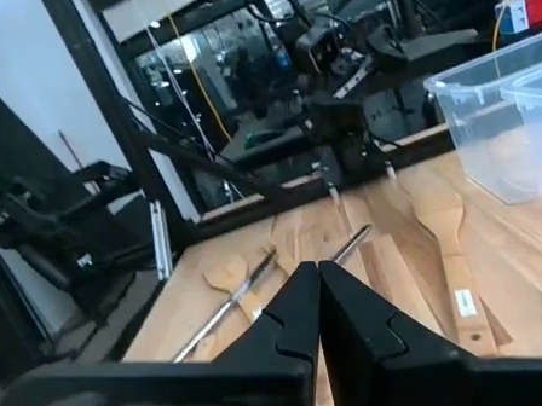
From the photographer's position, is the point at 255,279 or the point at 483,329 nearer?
the point at 483,329

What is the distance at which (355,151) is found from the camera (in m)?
0.70

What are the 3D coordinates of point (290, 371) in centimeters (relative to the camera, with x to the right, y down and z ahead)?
(0.2, 1.5, 3.5)

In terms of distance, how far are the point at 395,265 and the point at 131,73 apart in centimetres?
384.6

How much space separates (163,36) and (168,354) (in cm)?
375.2

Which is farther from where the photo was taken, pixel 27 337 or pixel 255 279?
pixel 27 337

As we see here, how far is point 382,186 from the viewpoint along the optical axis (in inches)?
26.04

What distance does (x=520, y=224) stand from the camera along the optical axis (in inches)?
16.18

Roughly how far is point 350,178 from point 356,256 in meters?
0.26

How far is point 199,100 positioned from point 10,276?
214.1 centimetres

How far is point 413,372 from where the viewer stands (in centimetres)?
4.7

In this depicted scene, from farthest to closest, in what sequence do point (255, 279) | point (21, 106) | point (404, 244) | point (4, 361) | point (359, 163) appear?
point (21, 106) → point (4, 361) → point (359, 163) → point (255, 279) → point (404, 244)

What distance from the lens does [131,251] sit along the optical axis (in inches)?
32.73

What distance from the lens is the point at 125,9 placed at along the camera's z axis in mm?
3476

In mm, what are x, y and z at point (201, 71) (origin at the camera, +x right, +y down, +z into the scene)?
(-653, -1240, 3743)

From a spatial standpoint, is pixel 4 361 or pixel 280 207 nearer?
pixel 280 207

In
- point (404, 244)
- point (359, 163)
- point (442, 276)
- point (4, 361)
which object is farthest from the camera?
point (4, 361)

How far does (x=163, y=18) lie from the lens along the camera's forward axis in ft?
11.81

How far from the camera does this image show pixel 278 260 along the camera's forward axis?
0.56 m

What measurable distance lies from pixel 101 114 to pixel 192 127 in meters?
3.25

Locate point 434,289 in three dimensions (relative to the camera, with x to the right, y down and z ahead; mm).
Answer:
(159, 84, 372)

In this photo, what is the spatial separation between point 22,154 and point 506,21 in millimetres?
3317

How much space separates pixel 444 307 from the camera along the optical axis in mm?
345
